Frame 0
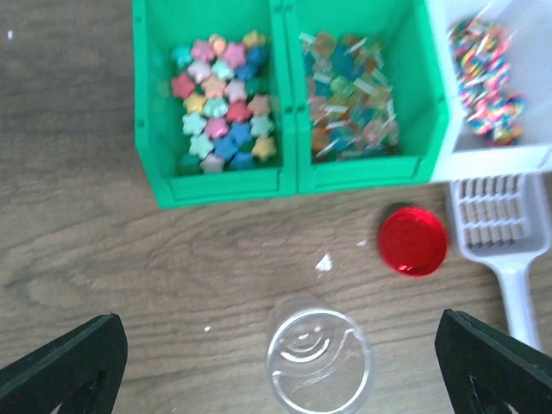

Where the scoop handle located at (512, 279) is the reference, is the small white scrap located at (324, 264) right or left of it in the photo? left
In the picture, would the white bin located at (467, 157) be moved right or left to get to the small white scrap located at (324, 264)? left
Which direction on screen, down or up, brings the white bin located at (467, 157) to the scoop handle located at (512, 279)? down
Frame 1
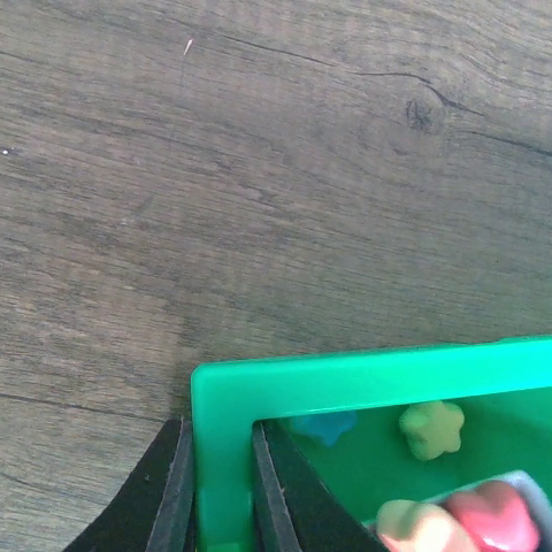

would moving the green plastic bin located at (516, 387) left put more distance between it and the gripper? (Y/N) N
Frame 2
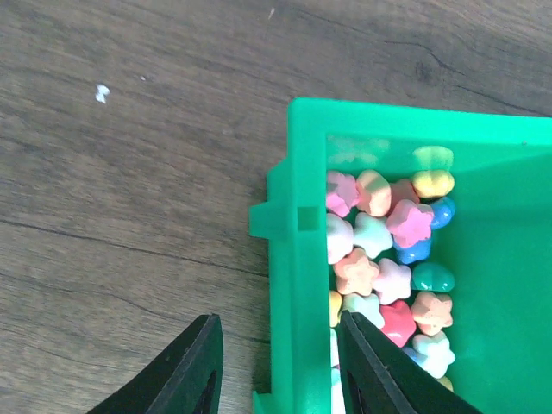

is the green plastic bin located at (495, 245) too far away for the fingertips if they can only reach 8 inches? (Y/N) N
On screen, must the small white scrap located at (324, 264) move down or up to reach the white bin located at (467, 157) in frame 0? up
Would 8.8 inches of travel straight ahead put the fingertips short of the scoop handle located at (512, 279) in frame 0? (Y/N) N
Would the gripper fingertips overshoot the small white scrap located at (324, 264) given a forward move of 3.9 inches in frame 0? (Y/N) N
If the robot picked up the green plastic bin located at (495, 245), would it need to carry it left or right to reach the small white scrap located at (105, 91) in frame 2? left
